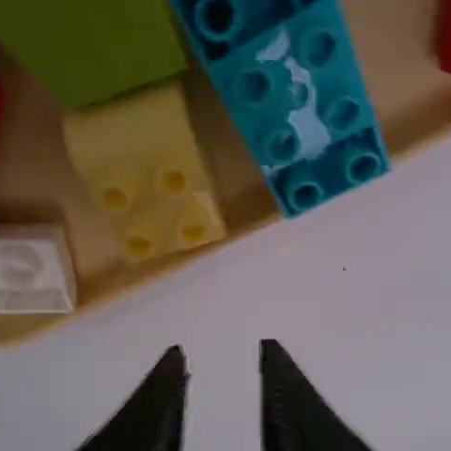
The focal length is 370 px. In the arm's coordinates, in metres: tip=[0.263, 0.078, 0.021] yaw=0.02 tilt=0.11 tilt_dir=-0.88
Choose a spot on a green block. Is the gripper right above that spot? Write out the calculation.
Green block: pixel (84, 47)
Spot straight below the gripper: (215, 250)
Gap right in the image ≈ -0.028 m
Gap up in the image ≈ 0.072 m
Image right, in the arm's axes = (cos(yaw), sin(yaw)) = (cos(0.02), sin(0.02)) = (1.000, 0.020)
Image up, in the arm's axes = (-sin(yaw), cos(yaw)) = (-0.020, 1.000)
Move = gap right × image right + gap up × image up = -0.028 × (1.000, 0.020) + 0.072 × (-0.020, 1.000) = (-0.029, 0.071) m
New position = tip + move = (0.263, 0.078) + (-0.029, 0.071) = (0.234, 0.149) m
Distance to move = √((-0.029)² + 0.071²) = 0.077 m
Lined up (within 0.02 m)? 0.077 ≥ 0.02, so no
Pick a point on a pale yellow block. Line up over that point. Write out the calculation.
Pale yellow block: pixel (146, 178)
Spot straight below the gripper: (215, 250)
Gap right in the image ≈ -0.019 m
Gap up in the image ≈ 0.039 m
Image right, in the arm's axes = (cos(yaw), sin(yaw)) = (cos(0.02), sin(0.02)) = (1.000, 0.020)
Image up, in the arm's axes = (-sin(yaw), cos(yaw)) = (-0.020, 1.000)
Move = gap right × image right + gap up × image up = -0.019 × (1.000, 0.020) + 0.039 × (-0.020, 1.000) = (-0.020, 0.039) m
New position = tip + move = (0.263, 0.078) + (-0.020, 0.039) = (0.243, 0.117) m
Distance to move = √((-0.020)² + 0.039²) = 0.044 m
Lined up to begin with (within 0.02 m)? 0.044 ≥ 0.02, so no
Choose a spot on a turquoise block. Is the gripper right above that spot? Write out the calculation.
Turquoise block: pixel (290, 102)
Spot straight below the gripper: (215, 250)
Gap right in the image ≈ 0.018 m
Gap up in the image ≈ 0.059 m
Image right, in the arm's axes = (cos(yaw), sin(yaw)) = (cos(0.02), sin(0.02)) = (1.000, 0.020)
Image up, in the arm's axes = (-sin(yaw), cos(yaw)) = (-0.020, 1.000)
Move = gap right × image right + gap up × image up = 0.018 × (1.000, 0.020) + 0.059 × (-0.020, 1.000) = (0.017, 0.059) m
New position = tip + move = (0.263, 0.078) + (0.017, 0.059) = (0.280, 0.137) m
Distance to move = √(0.017² + 0.059²) = 0.061 m
Lined up (within 0.02 m)? 0.061 ≥ 0.02, so no
